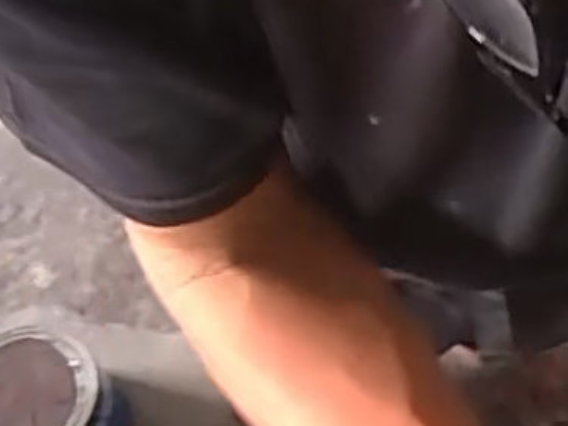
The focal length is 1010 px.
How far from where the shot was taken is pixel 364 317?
0.384m

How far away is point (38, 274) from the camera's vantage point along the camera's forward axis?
1.391 m

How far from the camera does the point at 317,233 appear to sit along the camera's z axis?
390 millimetres

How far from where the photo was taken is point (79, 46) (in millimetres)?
292

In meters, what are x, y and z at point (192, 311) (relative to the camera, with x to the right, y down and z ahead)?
(-0.036, 0.039, 0.396)

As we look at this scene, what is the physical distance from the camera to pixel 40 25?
0.285 meters

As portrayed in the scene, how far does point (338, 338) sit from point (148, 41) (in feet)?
0.473

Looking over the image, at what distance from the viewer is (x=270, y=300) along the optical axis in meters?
0.385

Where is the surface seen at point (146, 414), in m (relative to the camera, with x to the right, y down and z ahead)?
(-0.182, 0.269, 1.337)

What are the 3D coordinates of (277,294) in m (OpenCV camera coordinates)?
(-0.002, 0.032, 0.386)

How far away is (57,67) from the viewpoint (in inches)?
11.88

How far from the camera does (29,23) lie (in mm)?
285

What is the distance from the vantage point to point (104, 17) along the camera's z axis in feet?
0.925

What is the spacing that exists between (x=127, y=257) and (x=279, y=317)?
106.7 cm
